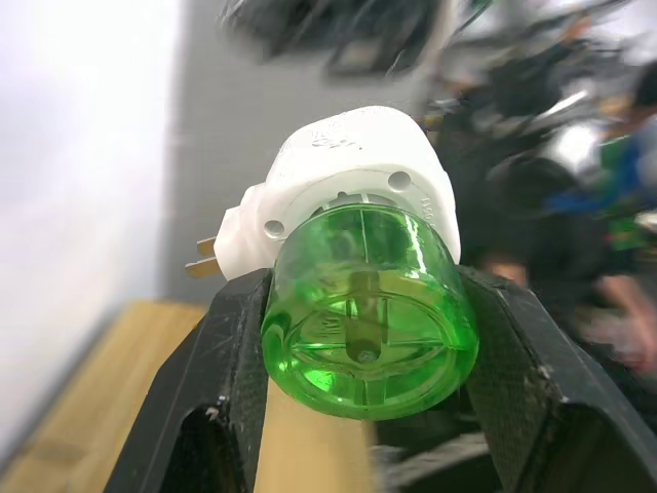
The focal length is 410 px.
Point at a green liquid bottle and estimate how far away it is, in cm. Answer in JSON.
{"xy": [371, 338], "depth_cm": 7.8}
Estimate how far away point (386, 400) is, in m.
0.084
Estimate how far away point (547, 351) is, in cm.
6.2
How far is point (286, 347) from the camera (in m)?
0.079
